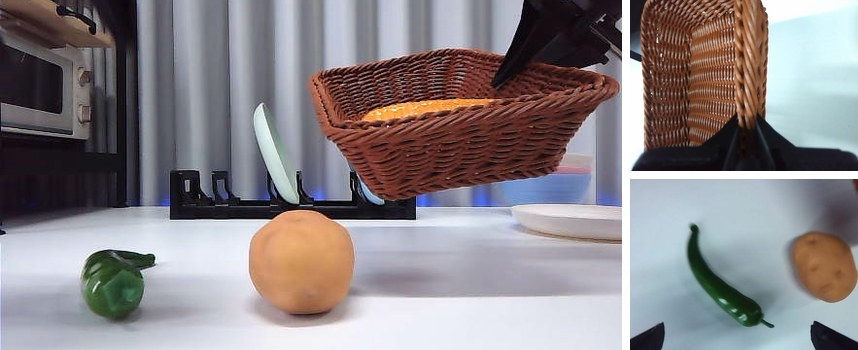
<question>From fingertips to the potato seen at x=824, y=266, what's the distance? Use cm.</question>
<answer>around 15.1 cm</answer>
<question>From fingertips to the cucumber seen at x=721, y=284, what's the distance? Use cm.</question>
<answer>around 12.4 cm</answer>
